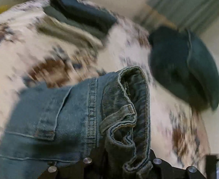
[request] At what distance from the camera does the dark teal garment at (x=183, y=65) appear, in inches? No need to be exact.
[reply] 19 in, roughly.
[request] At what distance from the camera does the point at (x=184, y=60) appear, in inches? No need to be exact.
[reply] 19 in, roughly.
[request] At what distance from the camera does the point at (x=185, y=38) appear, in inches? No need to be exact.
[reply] 26 in, roughly.
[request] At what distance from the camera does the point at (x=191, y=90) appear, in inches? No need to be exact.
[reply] 23 in, roughly.
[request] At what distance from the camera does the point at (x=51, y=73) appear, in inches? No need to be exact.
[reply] 13 in, roughly.
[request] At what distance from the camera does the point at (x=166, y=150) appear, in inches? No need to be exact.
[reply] 14 in, roughly.
